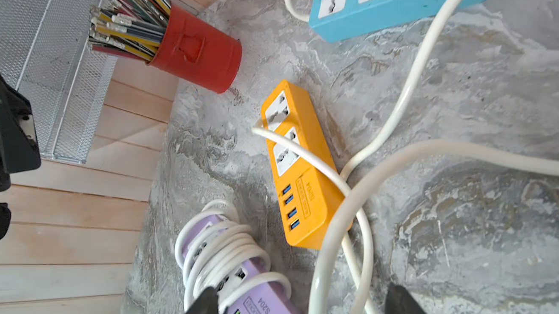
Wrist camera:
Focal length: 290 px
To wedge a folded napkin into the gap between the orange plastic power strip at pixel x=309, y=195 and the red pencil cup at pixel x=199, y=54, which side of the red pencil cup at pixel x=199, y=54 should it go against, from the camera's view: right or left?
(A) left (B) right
B
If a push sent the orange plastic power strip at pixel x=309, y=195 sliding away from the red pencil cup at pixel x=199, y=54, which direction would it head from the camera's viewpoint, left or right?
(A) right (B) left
A
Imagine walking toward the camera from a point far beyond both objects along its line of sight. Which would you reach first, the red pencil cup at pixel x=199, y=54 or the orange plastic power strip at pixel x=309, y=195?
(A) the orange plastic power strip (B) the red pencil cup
B
